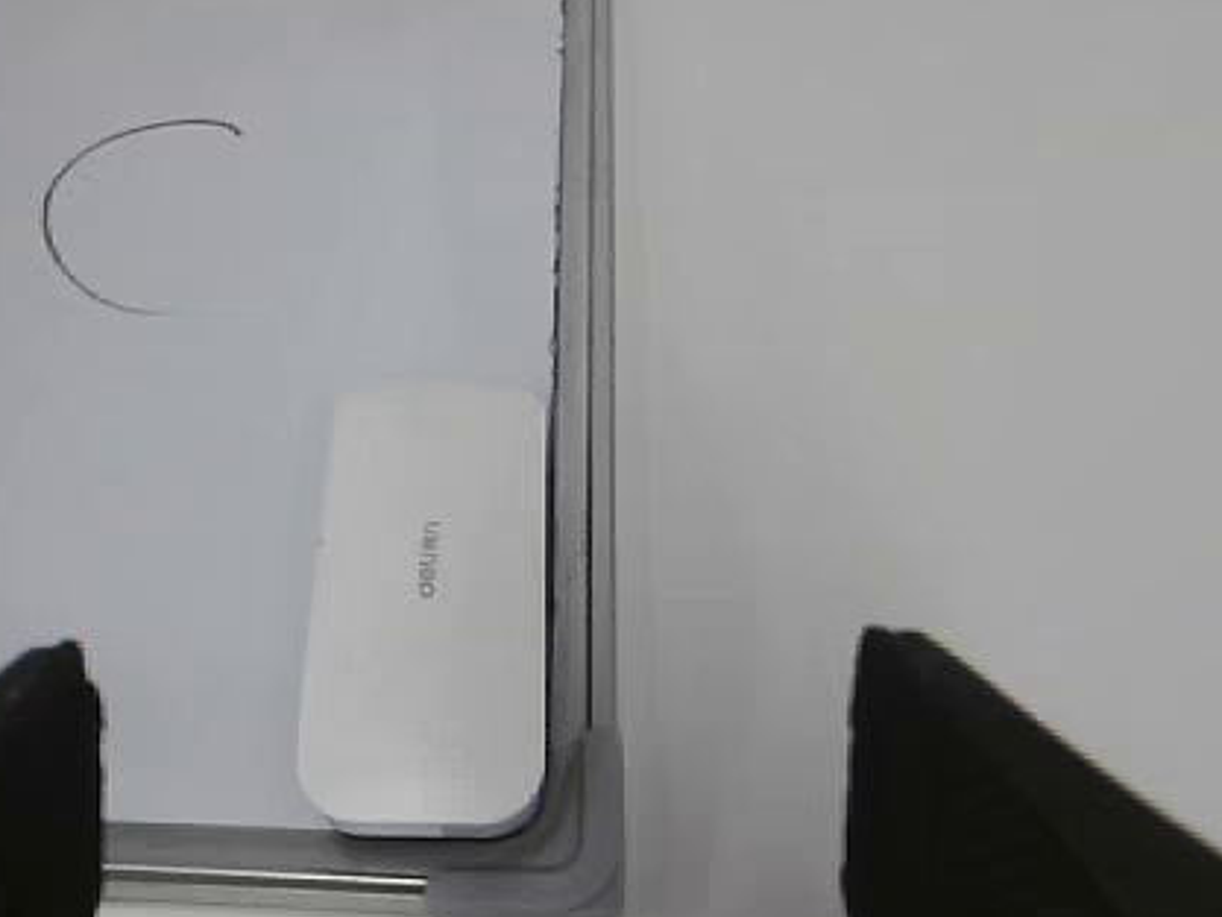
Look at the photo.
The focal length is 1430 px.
What's the actual width across the eraser? Tell me briefly.
Answer:
About 62 mm across.
Please tell me the depth of the eraser as seen from the camera. Tell me briefly.
Answer:
It's 374 mm away.
